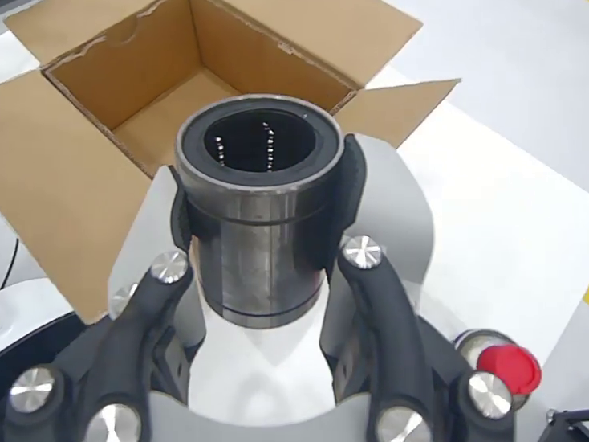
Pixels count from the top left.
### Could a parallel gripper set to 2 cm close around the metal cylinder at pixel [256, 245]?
No

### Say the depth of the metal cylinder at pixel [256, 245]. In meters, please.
About 0.108 m

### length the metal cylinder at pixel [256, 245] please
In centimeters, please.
About 7.7 cm

